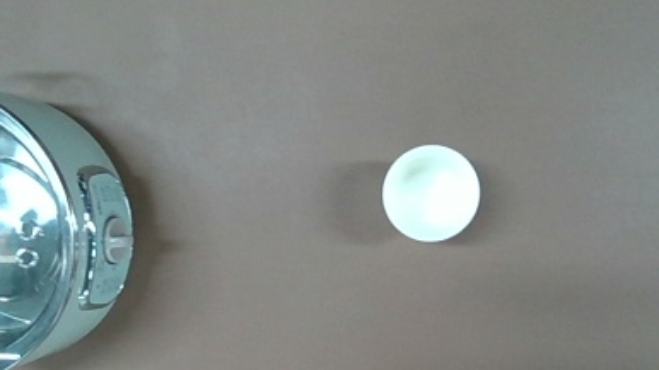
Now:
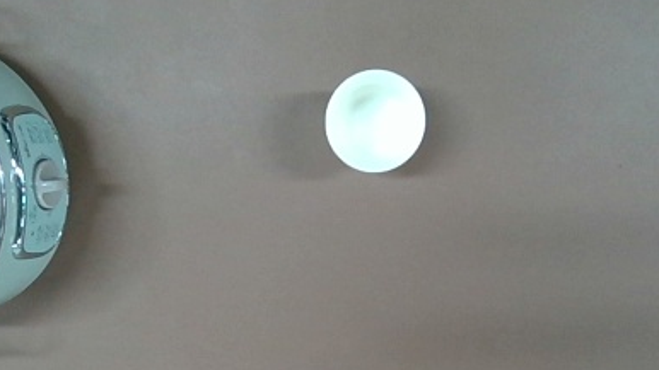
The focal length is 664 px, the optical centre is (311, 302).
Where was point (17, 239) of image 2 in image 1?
[84, 291]
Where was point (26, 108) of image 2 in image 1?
[100, 168]
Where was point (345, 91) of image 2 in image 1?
[402, 163]
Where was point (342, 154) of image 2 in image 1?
[397, 222]
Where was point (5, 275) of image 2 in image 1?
[70, 324]
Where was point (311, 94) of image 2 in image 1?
[367, 163]
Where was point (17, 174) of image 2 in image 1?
[89, 229]
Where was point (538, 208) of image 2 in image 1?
[584, 280]
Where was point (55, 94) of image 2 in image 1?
[124, 154]
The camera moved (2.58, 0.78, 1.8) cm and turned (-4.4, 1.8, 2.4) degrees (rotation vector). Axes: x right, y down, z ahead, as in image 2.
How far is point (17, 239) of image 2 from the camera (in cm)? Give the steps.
In image 1: (84, 291)
Lens distortion: small
Without the rotation = (84, 291) rotated by (4.4, -1.8, -2.4) degrees = (58, 250)
Disparity in x = 58 - 17 = 41 px
Pixels from centre = 58 - 311 = -253 px
Depth = (focal length × move right - pixels from centre × move ahead) / disparity = (664 × 2.58 - (-253) × 1.8) / 41 = (1713.12 - (-455.4)) / 41 = 2168.52 / 41 = 52.9 cm
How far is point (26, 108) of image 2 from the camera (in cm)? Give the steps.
In image 1: (100, 168)
Lens distortion: small
Without the rotation = (100, 168) rotated by (4.4, -1.8, -2.4) degrees = (66, 122)
Disparity in x = 66 - 26 = 40 px
Pixels from centre = 66 - 311 = -245 px
Depth = (focal length × move right - pixels from centre × move ahead) / disparity = (664 × 2.58 - (-245) × 1.8) / 40 = (1713.12 - (-441)) / 40 = 2154.12 / 40 = 53.9 cm
